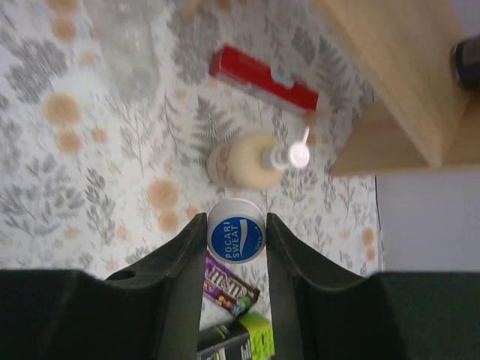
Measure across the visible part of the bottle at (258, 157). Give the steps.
Actual size: about 7.4 cm
Opposite edges: (256, 132), (261, 189)
Size in the image = sqrt((261 - 256)^2 + (189 - 132)^2) = 57 px
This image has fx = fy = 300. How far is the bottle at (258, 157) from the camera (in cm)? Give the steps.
Distance from the camera = focal length * actual size / size in the image = 300 * 7.4 / 57 = 38.9 cm
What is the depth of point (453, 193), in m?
0.544
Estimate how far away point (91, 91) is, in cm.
39.6
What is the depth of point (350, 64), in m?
0.626
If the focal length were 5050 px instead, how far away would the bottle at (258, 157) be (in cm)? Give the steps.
Distance from the camera = focal length * actual size / size in the image = 5050 * 7.4 / 57 = 655.6 cm
